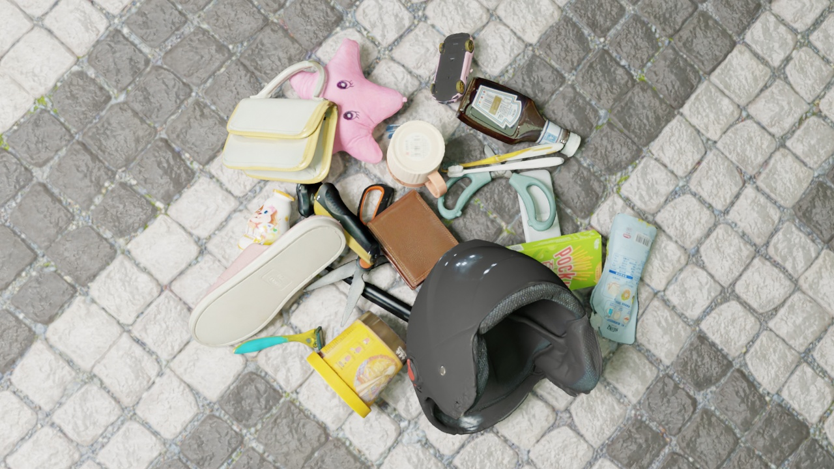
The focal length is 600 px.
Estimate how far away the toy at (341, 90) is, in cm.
89.9
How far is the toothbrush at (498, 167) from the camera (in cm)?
91.7
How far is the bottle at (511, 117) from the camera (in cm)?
93.9
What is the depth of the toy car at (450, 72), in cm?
93.2
